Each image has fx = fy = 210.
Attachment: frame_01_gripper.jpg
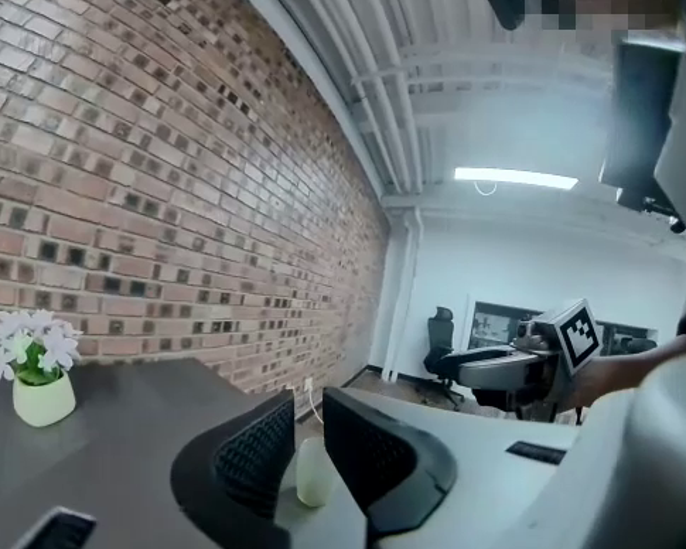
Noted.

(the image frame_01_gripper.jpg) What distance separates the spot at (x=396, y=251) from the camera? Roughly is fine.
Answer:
337 centimetres
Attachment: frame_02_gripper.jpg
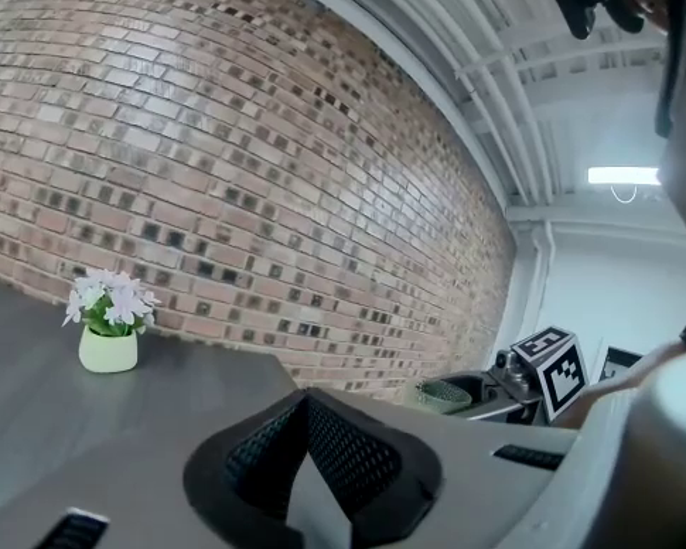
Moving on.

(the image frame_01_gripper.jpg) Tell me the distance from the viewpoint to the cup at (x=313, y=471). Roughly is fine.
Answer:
26 centimetres
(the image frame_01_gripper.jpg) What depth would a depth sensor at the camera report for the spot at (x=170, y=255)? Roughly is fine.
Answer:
54 centimetres
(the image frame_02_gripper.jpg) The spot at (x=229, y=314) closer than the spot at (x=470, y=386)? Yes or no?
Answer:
No
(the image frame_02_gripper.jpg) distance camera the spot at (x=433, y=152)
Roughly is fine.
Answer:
117 centimetres
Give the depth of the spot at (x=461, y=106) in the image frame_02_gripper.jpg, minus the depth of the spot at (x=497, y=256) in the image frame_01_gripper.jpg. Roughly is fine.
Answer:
-127 centimetres
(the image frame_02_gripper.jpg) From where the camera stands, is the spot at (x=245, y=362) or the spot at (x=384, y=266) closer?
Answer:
The spot at (x=245, y=362)
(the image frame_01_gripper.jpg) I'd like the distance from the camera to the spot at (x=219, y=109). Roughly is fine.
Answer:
60 centimetres
